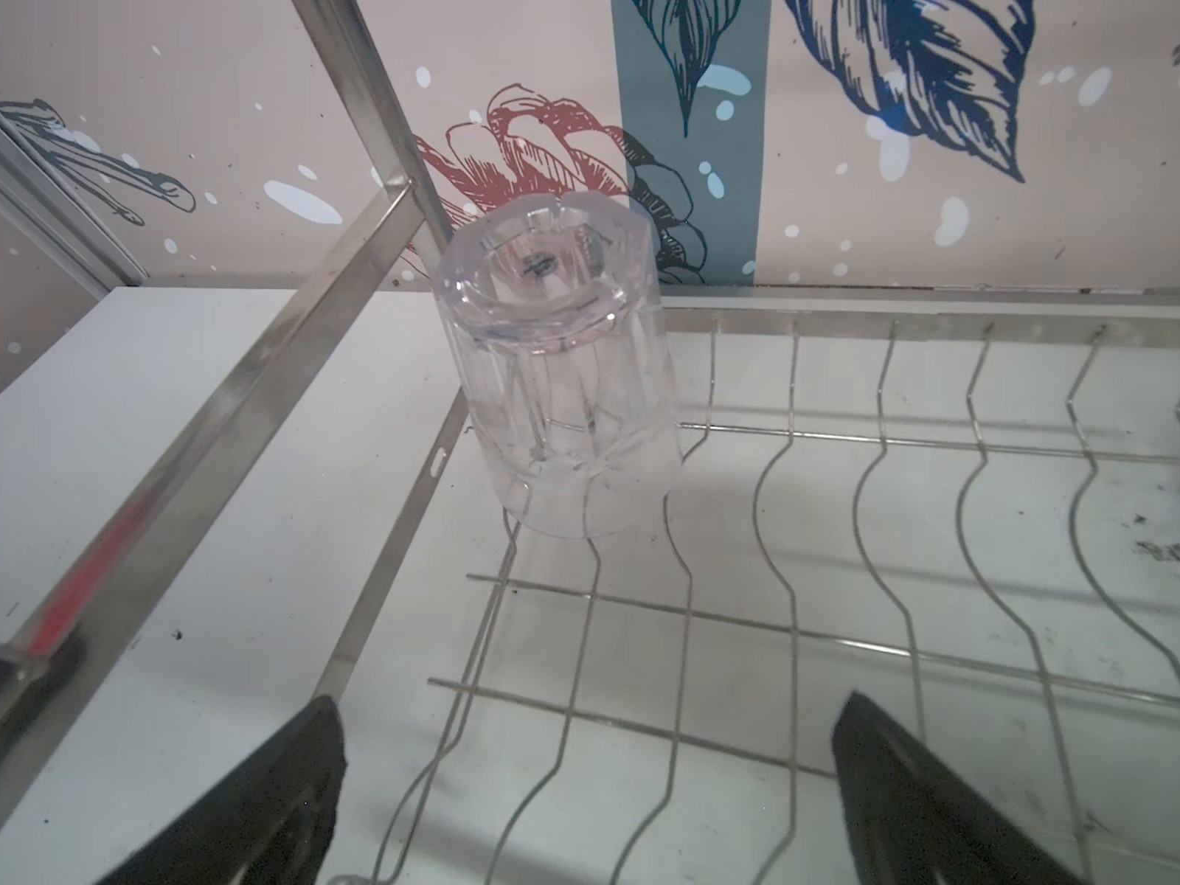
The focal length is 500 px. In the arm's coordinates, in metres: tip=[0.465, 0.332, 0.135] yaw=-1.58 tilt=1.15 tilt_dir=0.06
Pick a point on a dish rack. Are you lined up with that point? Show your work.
Dish rack: at (925, 532)
Spot straight below the gripper: (636, 788)
Error right in the picture ≈ 0.136 m
Error up in the picture ≈ 0.086 m
Picture right, in the arm's axes = (cos(yaw), sin(yaw)) = (cos(-1.58), sin(-1.58)) = (-0.009, -1.000)
Picture up, in the arm's axes = (-sin(yaw), cos(yaw)) = (1.000, -0.009)
Move = error right * picture right + error up * picture up = 0.136 * (-0.009, -1.000) + 0.086 * (1.000, -0.009) = (0.085, -0.137) m
Goal = tip + move = (0.465, 0.332) + (0.085, -0.137) = (0.550, 0.195) m
Length of the move = sqrt(0.085^2 + (-0.137)^2) = 0.161 m
Lined up (within 0.02 m)? 0.161 >= 0.02, so no
